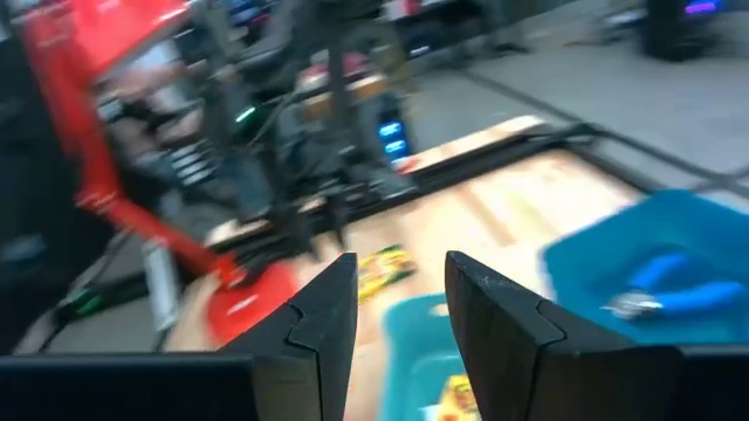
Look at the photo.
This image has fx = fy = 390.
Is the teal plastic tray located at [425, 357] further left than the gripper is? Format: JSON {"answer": false}
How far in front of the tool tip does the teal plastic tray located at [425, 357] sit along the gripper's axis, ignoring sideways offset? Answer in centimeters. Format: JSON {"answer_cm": 22.9}
